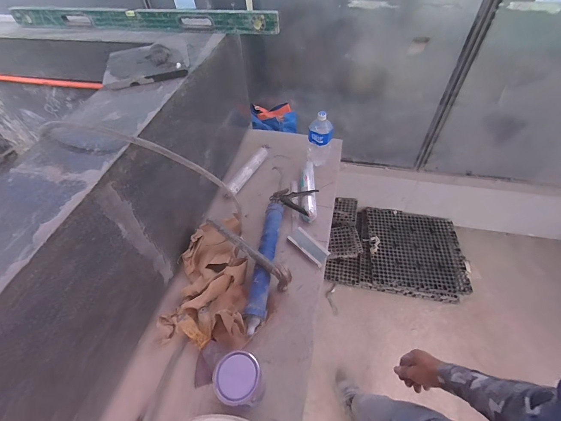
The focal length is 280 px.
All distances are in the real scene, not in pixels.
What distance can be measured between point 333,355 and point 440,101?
1.34 m

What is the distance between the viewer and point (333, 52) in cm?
126.5

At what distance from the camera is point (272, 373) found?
68.7 centimetres

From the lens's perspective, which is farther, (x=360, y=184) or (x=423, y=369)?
(x=360, y=184)

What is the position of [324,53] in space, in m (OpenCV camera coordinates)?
(0.198, -0.711, 1.279)

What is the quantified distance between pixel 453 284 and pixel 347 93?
117.8 centimetres

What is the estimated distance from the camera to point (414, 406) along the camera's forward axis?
63.9 cm

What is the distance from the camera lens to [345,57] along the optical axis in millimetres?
1267

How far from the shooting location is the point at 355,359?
4.645 feet

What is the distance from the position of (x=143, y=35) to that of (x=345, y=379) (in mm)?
1669

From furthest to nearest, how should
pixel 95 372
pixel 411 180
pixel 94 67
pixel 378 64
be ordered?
pixel 411 180, pixel 378 64, pixel 94 67, pixel 95 372

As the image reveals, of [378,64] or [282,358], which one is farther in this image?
[378,64]

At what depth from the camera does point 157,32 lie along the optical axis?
95.0 centimetres

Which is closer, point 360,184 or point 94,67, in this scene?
point 94,67

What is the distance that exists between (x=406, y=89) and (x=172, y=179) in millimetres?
1170

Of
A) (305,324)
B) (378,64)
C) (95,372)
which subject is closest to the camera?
(95,372)

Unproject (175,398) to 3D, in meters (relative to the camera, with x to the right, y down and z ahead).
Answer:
(-0.252, 0.449, 0.672)

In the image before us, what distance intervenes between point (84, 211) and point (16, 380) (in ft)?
0.90

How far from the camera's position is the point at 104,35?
96.2 cm

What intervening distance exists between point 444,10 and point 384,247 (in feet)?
3.80

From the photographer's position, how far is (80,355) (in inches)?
21.95

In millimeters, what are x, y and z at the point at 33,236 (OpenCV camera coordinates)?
(-393, 42, 447)

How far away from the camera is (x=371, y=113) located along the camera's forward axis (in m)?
1.48
